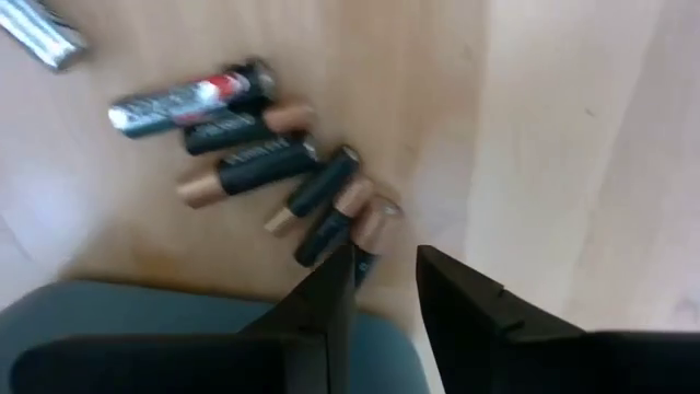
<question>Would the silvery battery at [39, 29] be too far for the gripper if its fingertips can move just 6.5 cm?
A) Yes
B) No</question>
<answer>A) Yes</answer>
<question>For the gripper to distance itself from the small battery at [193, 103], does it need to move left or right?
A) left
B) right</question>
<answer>B) right</answer>
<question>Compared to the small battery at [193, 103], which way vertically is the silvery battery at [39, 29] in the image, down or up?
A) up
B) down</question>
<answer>A) up</answer>
